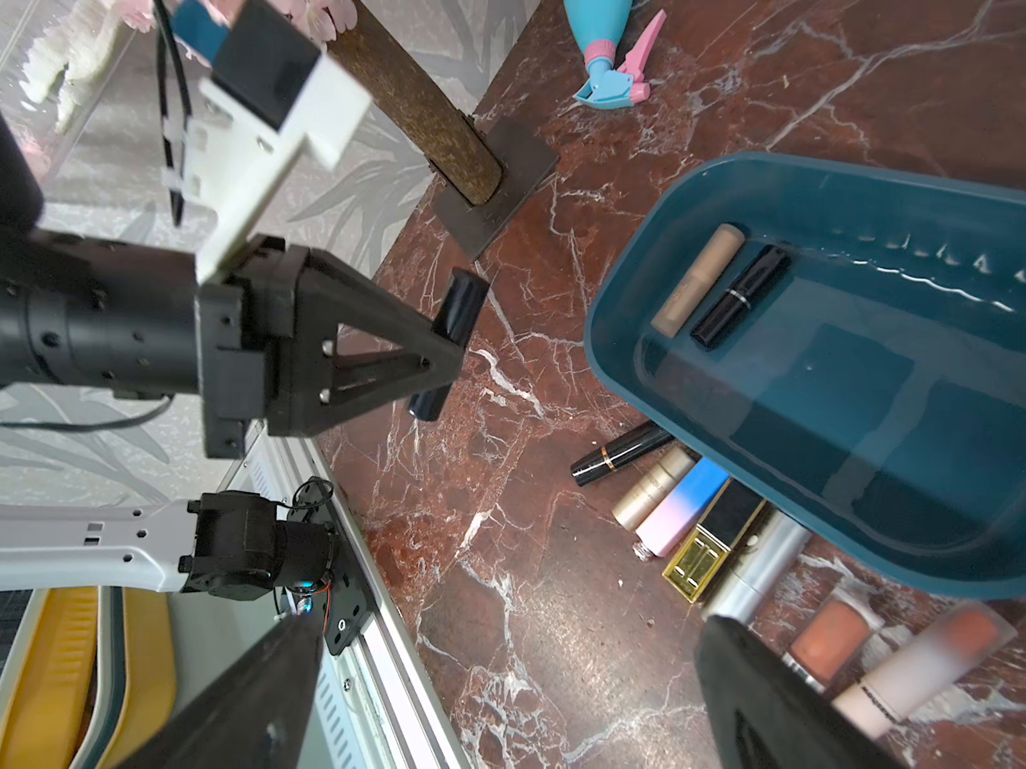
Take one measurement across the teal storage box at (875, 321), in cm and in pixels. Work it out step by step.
Actual span ≈ 17.8 cm
Edge pixels: (842, 549), (898, 172)
Apparent span = √((898 − 842)² + (549 − 172)²) = 381 px
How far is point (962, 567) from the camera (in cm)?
20.2
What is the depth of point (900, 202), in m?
0.228
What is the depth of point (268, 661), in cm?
7.7
